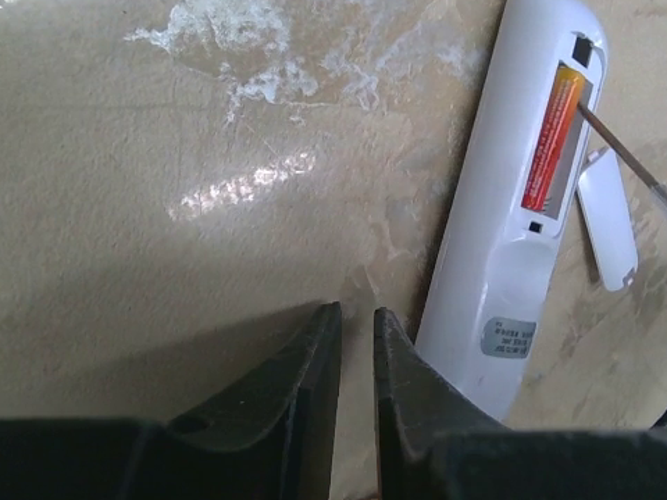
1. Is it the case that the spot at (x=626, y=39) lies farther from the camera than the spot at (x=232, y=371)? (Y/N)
Y
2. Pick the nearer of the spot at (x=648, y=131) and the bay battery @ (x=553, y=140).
the bay battery @ (x=553, y=140)
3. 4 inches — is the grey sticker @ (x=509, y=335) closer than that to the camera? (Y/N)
N
